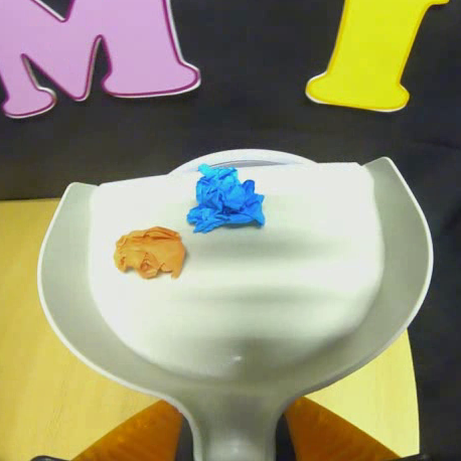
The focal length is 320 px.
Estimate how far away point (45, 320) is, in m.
0.45
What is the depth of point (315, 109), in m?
0.41
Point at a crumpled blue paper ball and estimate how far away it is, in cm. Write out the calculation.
Position in the image: (225, 199)
Edge pixels: (195, 198), (263, 198)
Span in the image = 263 - 195 = 68 px
True span ~ 4.0 cm
Depth = focal length * true span / span in the image = 320 * 4.0 / 68 = 18.8 cm
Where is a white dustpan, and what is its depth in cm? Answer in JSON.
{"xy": [291, 284], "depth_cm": 16.8}
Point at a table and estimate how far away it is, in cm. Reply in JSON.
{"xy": [9, 314], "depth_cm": 45.4}
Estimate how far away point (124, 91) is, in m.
0.38
